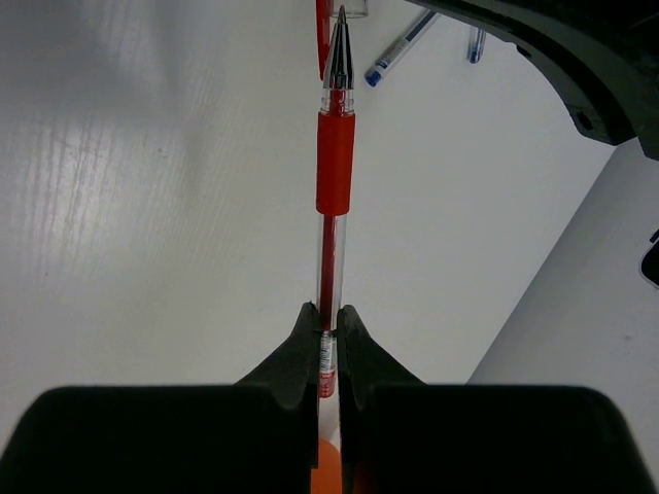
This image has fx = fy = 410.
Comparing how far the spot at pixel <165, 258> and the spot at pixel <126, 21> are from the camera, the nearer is the spot at pixel <126, 21>.
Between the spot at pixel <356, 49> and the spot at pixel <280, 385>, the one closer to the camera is the spot at pixel <280, 385>.
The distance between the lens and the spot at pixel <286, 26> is 230mm.
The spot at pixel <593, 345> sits 616mm from the camera.
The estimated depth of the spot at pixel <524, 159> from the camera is 441mm.
